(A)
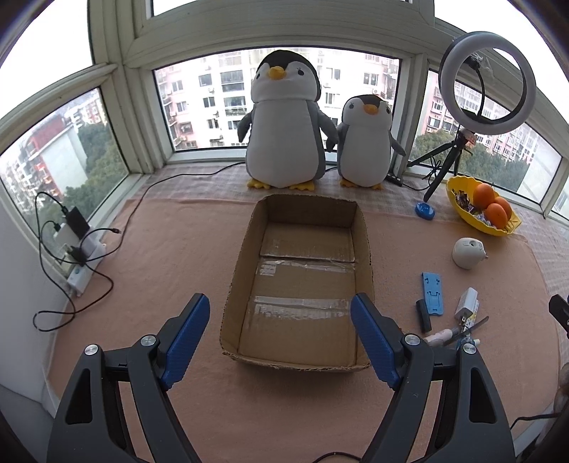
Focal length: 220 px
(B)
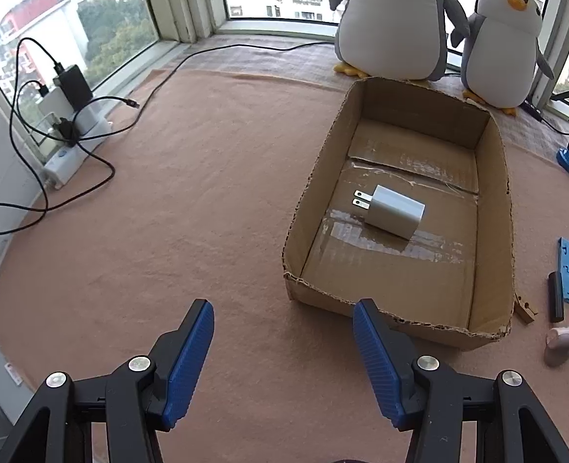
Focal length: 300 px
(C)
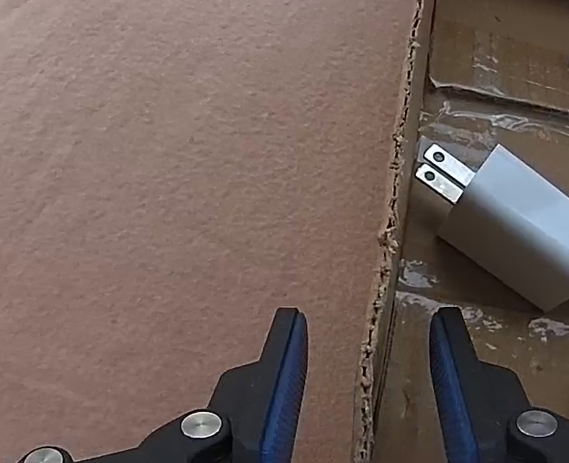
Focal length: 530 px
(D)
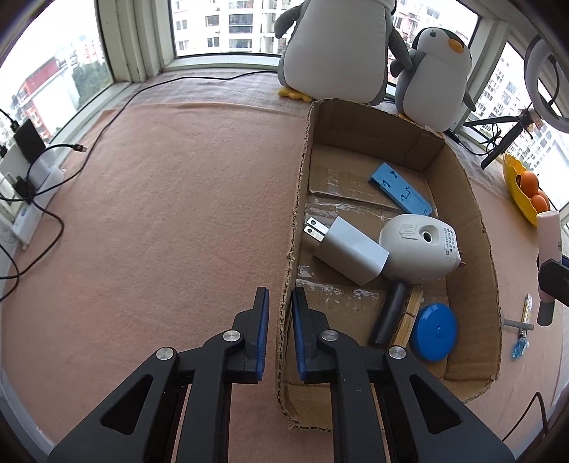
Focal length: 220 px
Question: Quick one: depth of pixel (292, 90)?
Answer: 29.1 cm

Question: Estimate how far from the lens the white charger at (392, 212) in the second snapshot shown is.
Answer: 24.0 cm

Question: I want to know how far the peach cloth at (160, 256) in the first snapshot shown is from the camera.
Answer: 36.3 cm

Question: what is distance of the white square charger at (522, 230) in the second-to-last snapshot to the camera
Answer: 13.6 cm

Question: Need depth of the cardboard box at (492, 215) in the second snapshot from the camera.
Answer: 23.0 cm

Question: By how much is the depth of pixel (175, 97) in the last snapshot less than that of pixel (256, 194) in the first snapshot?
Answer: 18.3 cm

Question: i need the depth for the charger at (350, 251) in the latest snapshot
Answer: 13.7 cm

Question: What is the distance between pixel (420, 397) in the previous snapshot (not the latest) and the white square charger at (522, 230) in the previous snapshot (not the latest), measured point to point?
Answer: 5.8 cm

